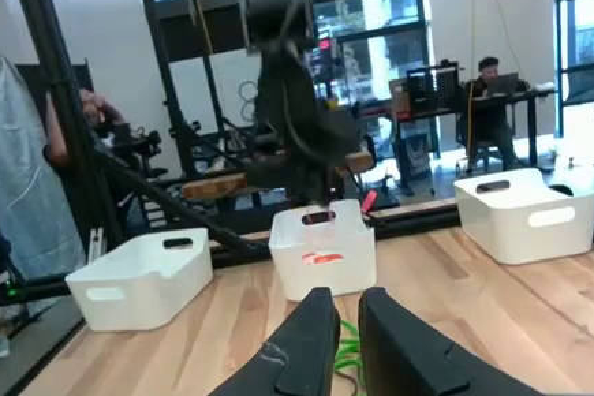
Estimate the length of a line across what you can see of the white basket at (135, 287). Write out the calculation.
True span ≈ 19.5 cm
Edges: (83, 315), (208, 250)
Apparent span = sqrt((208 - 83)^2 + (315 - 250)^2) = 141 px
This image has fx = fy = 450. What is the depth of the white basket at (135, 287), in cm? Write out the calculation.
Depth = focal length * true span / apparent span = 450 * 19.5 / 141 = 62.2 cm
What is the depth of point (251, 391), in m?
0.060
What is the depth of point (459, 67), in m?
3.434
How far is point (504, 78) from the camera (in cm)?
340.3
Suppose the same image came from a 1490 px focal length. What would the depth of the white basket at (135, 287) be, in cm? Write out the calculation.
Depth = focal length * true span / apparent span = 1490 * 19.5 / 141 = 206.1 cm
